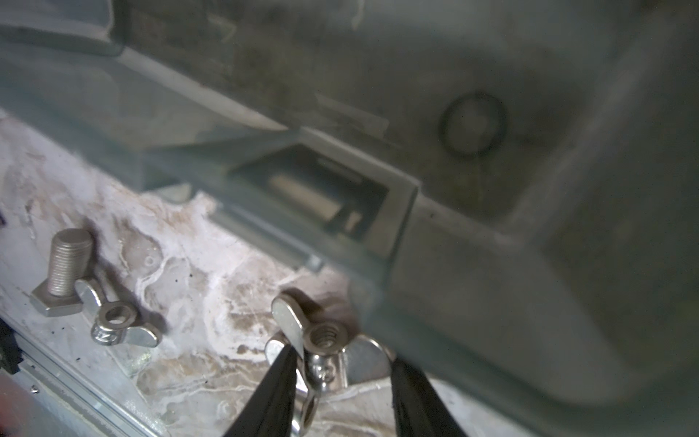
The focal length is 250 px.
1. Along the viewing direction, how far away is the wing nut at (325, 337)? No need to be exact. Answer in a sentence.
It's 10cm away.
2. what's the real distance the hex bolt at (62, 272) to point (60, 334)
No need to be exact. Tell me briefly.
Estimated: 13cm.
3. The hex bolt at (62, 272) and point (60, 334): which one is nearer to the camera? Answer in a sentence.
That's the hex bolt at (62, 272).
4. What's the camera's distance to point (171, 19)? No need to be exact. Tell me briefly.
Looks like 8cm.
